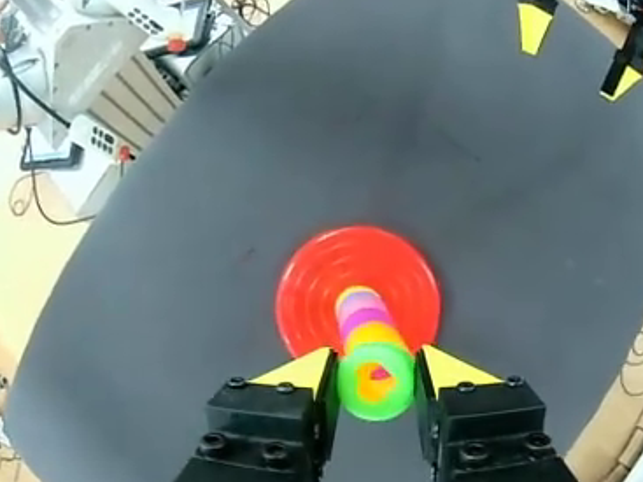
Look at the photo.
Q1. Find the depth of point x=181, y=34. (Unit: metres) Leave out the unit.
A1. 0.467

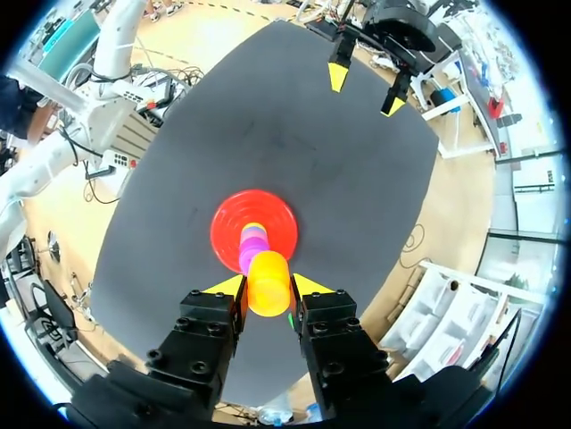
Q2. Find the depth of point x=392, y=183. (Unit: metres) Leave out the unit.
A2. 0.405

